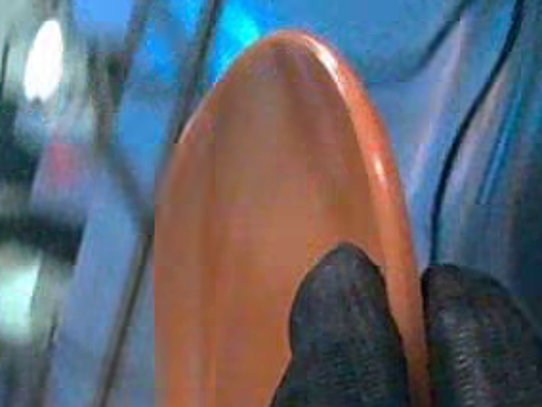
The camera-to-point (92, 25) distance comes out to 0.505m.
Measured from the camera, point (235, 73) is 0.183m away.
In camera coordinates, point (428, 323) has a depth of 0.080m.
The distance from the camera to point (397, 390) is 0.069m.
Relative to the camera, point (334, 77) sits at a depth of 0.113m.
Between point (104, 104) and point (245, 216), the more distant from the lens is point (104, 104).
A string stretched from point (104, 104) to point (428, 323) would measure 0.470m.
